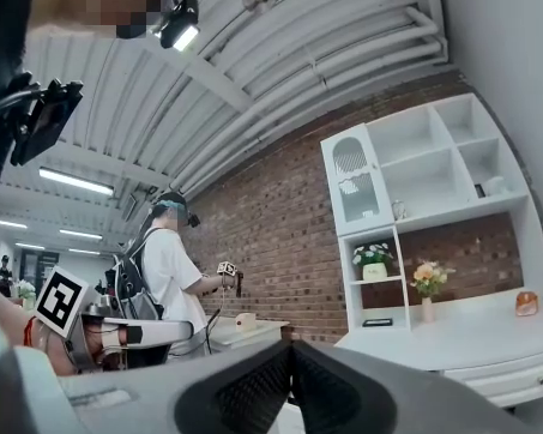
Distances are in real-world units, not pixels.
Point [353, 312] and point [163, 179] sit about 327.3 cm from each other.
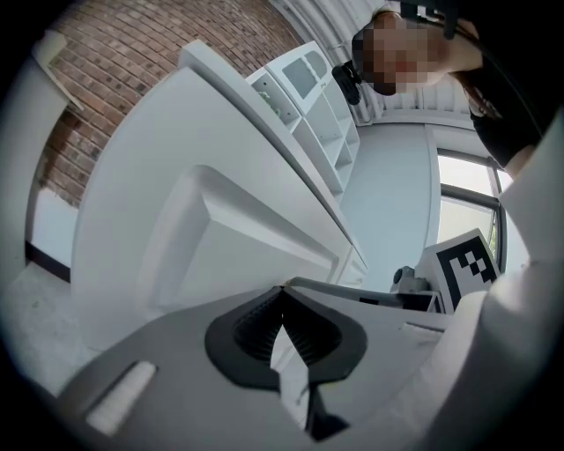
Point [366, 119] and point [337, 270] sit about 206.4 cm from each other.
